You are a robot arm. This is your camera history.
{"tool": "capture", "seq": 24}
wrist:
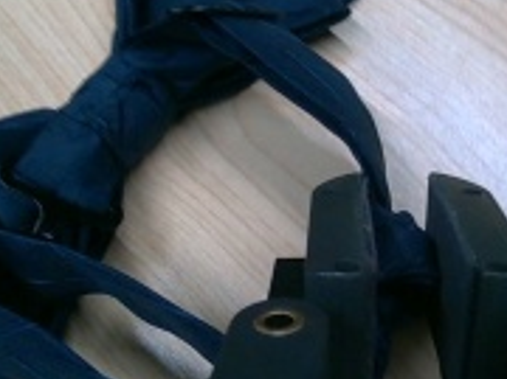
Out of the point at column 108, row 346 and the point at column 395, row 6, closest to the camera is the point at column 108, row 346.
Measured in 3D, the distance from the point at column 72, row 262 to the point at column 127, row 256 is 32 millimetres.
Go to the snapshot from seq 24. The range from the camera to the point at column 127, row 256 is 130 millimetres.
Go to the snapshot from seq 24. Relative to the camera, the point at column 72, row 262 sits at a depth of 98 millimetres.
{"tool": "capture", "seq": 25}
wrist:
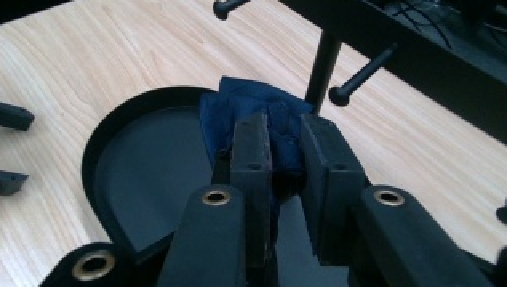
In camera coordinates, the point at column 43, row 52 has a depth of 396 millimetres.
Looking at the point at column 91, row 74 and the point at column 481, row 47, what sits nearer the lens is the point at column 91, row 74.
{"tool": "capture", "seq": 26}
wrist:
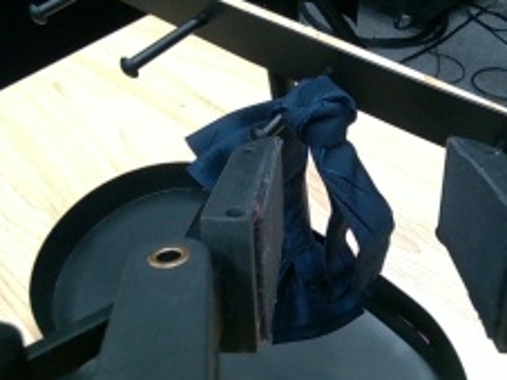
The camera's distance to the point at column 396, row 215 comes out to 350 millimetres.
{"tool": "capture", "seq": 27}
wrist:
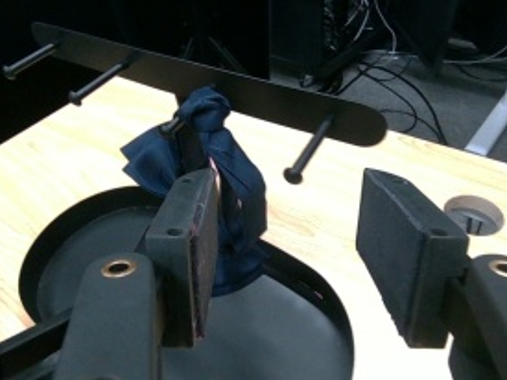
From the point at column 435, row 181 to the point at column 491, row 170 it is 58 millimetres.
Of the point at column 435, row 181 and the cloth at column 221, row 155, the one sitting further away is the point at column 435, row 181.
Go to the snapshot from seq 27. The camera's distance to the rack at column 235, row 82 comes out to 200 millimetres.
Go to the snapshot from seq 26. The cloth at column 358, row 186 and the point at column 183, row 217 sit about 241 millimetres from each other.
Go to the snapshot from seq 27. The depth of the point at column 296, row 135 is 476 millimetres.
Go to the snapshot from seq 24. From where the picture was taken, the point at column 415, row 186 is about 118 millimetres away.
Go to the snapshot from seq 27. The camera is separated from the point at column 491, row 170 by 397 millimetres.
